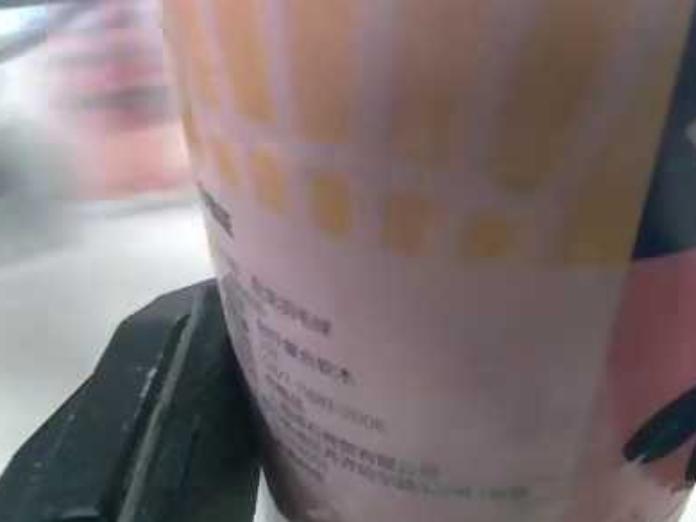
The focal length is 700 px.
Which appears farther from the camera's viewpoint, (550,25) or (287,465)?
(287,465)

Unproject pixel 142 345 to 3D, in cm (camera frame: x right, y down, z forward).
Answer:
(-1.9, 0.8, 6.8)

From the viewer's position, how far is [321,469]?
0.064 metres

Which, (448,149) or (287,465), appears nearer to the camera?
(448,149)

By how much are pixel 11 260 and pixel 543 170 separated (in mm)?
360

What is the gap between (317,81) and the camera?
0.048 metres

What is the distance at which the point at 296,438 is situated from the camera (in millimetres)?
64

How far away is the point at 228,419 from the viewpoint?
0.232 ft

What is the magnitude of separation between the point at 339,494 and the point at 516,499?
16mm

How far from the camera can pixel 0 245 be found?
368mm

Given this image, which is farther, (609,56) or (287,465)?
(287,465)

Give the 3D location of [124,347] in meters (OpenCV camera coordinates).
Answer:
(-0.021, 0.008, 0.068)

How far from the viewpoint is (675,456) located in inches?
2.49

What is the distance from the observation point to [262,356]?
6.2 cm

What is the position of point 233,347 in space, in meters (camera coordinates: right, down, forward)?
(-0.011, 0.008, 0.070)

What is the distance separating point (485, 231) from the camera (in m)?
0.050

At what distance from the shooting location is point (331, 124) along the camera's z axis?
50 mm

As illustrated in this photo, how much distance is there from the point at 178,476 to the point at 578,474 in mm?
34
